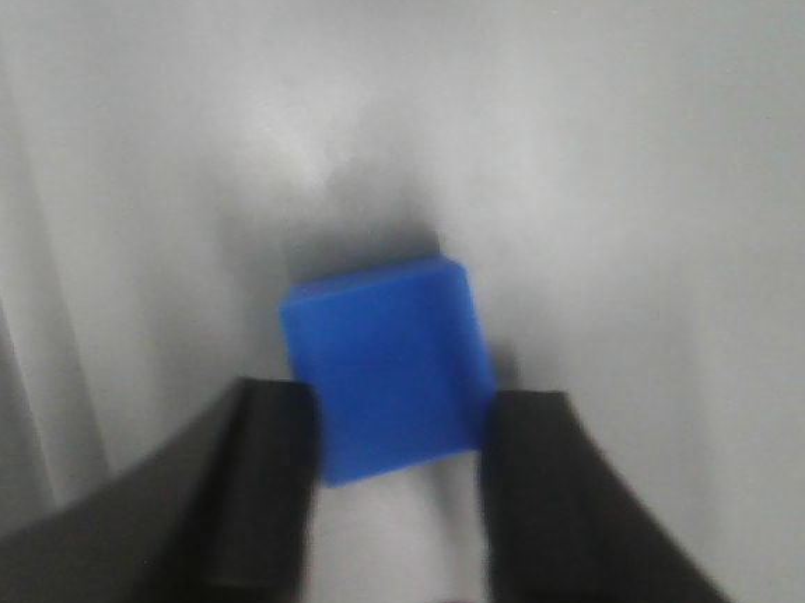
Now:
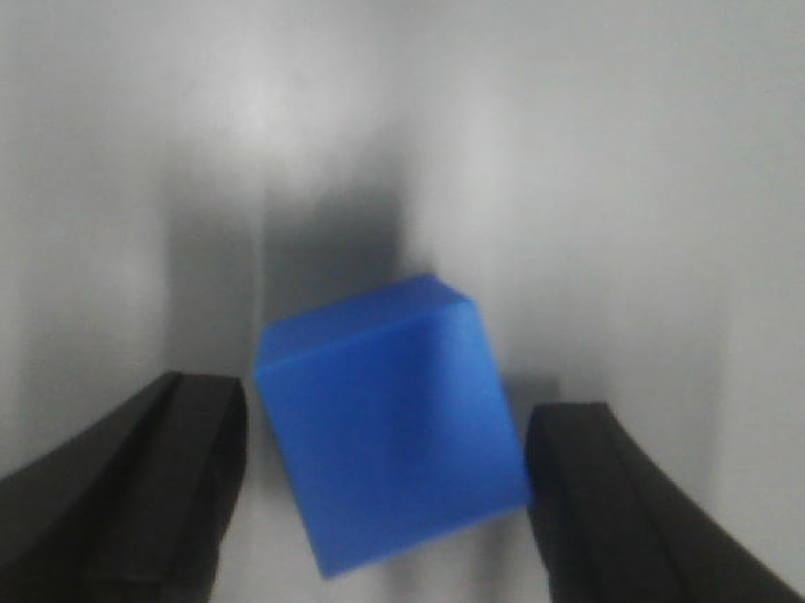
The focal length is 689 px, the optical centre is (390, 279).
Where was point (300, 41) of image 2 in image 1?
[285, 53]
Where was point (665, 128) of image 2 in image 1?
[626, 52]
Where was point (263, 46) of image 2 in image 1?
[256, 65]
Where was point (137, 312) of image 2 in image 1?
[200, 312]
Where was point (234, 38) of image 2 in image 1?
[230, 64]
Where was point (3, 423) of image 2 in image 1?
[112, 426]
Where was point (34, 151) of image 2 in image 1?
[90, 196]
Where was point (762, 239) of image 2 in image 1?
[744, 133]
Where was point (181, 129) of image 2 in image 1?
[203, 150]
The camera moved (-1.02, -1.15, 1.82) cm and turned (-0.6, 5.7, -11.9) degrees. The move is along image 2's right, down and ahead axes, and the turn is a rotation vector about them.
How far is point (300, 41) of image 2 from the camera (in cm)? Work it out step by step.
In image 1: (285, 53)
Lens distortion: small
With the camera's turn undone = (285, 53) rotated by (0.6, -5.7, 11.9) degrees = (265, 17)
Parallax in x = 265 - 300 = -35 px
Pixels from centre = 265 - 390 = -125 px
Depth = (focal length * move right - pixels from centre * move ahead) / parallax = (689 * (-1.02) - (-125) * 1.82) / (-35) = (-702.78 - (-227.5)) / (-35) = -475.28 / (-35) = 13.6 cm
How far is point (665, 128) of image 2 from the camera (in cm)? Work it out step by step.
In image 1: (626, 52)
Lens distortion: small
With the camera's turn undone = (626, 52) rotated by (0.6, -5.7, 11.9) degrees = (593, 96)
Parallax in x = 593 - 665 = -72 px
Pixels from centre = 593 - 390 = 203 px
Depth = (focal length * move right - pixels from centre * move ahead) / parallax = (689 * (-1.02) - 203 * 1.82) / (-72) = (-702.78 - 369.46) / (-72) = -1072.24 / (-72) = 14.9 cm
